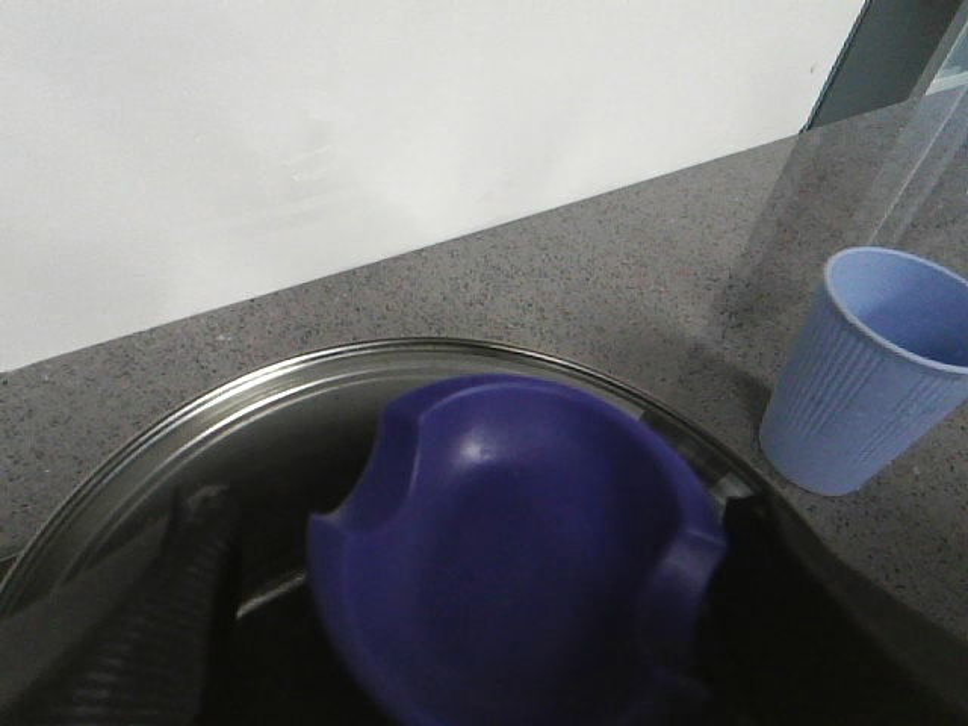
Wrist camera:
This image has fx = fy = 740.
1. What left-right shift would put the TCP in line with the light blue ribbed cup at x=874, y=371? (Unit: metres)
It comes to 0.166 metres right.
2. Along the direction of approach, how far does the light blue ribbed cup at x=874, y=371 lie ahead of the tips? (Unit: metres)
Close to 0.190 metres.
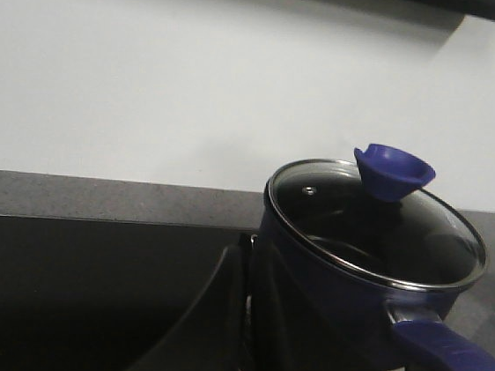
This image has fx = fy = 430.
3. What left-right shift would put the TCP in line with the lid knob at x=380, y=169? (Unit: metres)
It comes to 0.091 metres right.
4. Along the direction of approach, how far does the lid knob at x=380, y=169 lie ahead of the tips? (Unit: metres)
Close to 0.179 metres.
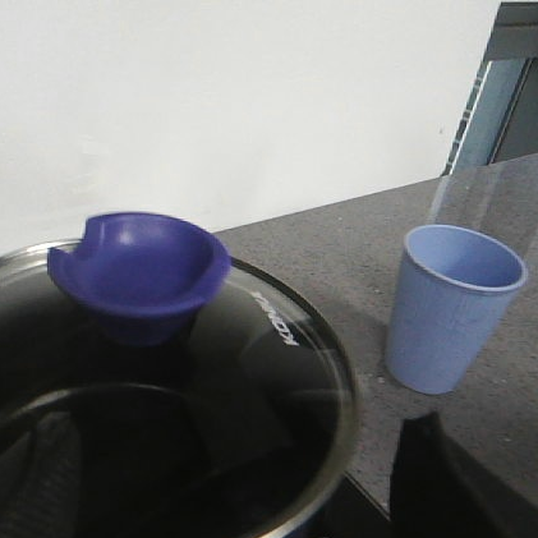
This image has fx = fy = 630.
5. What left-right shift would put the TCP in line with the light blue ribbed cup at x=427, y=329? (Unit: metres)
It comes to 0.131 metres right.
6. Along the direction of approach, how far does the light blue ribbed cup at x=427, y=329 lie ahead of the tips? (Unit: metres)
Close to 0.295 metres.
